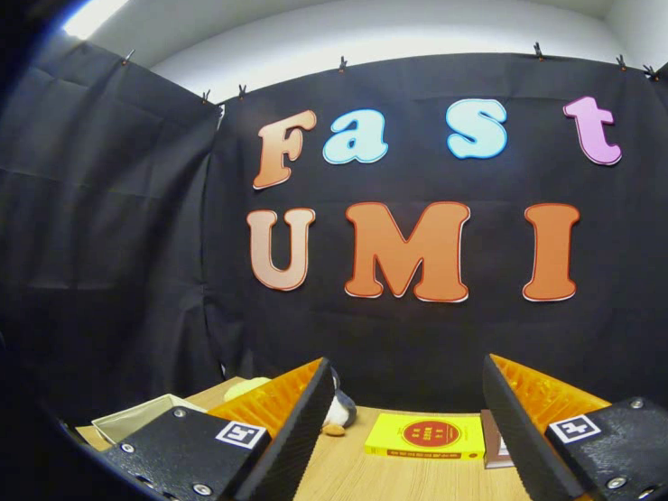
<question>How much more remote from the camera is the black cloth wall at pixel <449, 338> than the small plush toy at pixel <339, 414>, in centimetres? A rough figure will do.</question>
<answer>~14cm</answer>
<question>Assess if the spot at <541, 194> is at a larger distance from the camera than the spot at <164, 321>. Reply YES or NO.</question>
<answer>NO</answer>
<question>farther from camera: the spot at <213, 291> or the spot at <625, 272>?</question>
<answer>The spot at <213, 291></answer>
<question>Is the spot at <517, 153> in excess of 50cm from the lens? Reply YES or NO.</question>
<answer>YES</answer>
